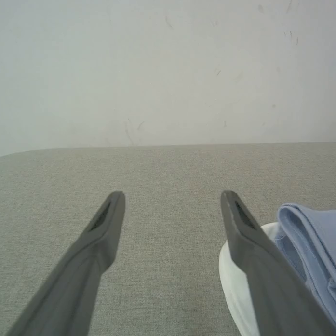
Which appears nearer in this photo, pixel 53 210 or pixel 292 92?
pixel 53 210

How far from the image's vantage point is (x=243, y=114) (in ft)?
2.064

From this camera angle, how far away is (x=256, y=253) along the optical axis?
73 mm

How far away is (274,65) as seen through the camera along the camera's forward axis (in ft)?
1.853

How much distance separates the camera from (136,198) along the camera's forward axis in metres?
0.313

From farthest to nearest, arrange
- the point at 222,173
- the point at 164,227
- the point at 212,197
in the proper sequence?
the point at 222,173 → the point at 212,197 → the point at 164,227

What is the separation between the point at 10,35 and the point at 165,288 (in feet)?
2.090

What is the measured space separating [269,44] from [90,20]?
40.5cm

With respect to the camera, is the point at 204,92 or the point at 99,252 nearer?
the point at 99,252

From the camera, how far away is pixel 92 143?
686 mm

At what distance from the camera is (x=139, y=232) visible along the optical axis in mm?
260

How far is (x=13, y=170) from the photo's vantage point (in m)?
0.435

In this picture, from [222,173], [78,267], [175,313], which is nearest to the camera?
[78,267]

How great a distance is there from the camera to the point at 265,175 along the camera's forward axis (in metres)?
0.350

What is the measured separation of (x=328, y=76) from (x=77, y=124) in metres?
0.663

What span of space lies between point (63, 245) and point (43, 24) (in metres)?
0.515

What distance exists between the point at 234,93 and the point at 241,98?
22 millimetres

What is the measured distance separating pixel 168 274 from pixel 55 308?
17.4 centimetres

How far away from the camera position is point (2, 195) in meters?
0.356

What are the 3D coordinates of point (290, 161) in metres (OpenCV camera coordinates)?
(0.208, -0.011, 0.390)

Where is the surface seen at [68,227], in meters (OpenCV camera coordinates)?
(-0.115, 0.069, 0.277)

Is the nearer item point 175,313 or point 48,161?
point 175,313

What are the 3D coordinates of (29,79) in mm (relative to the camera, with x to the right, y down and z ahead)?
(-336, -217, 597)
